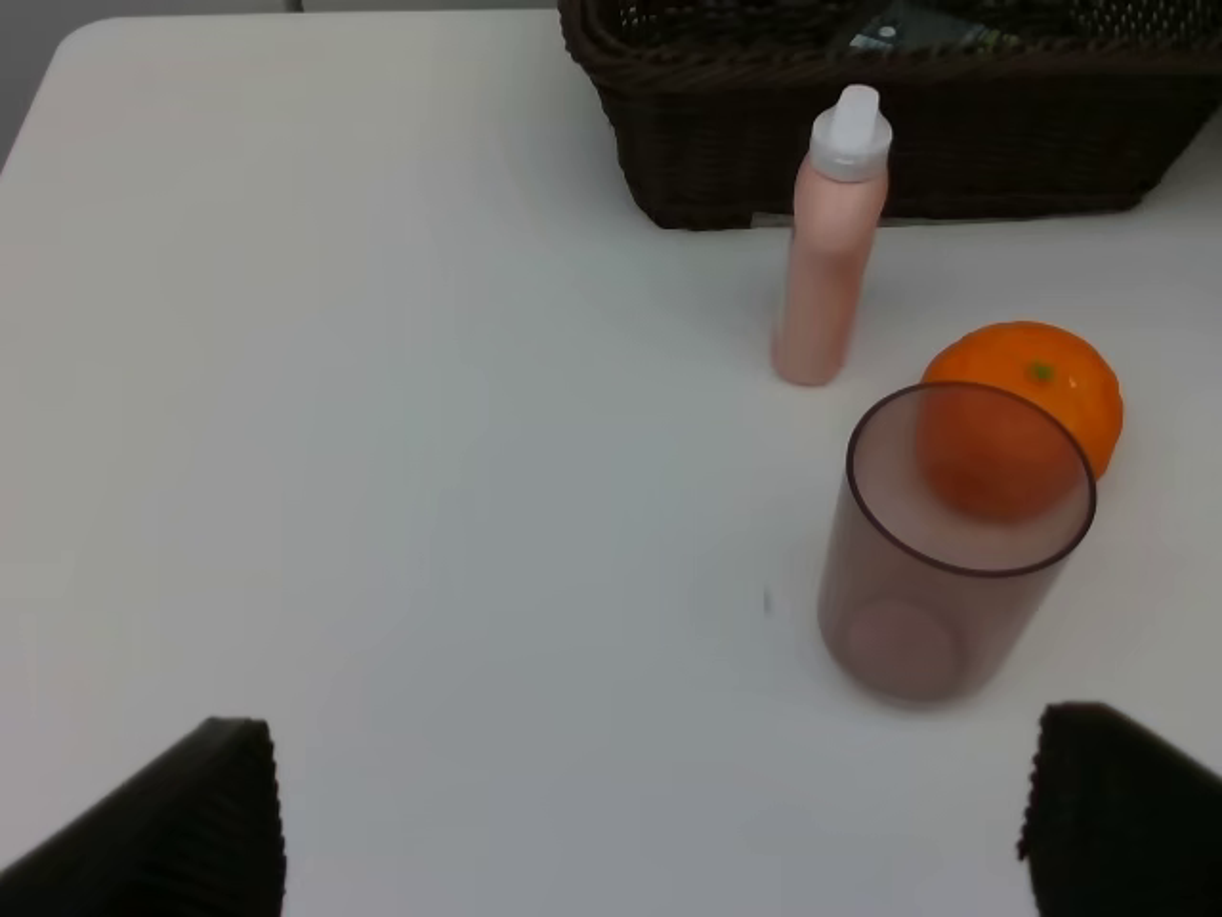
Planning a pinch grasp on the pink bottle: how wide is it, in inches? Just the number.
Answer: 1.1
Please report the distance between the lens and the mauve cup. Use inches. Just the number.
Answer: 14.9
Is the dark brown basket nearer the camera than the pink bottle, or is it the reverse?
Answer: pink bottle
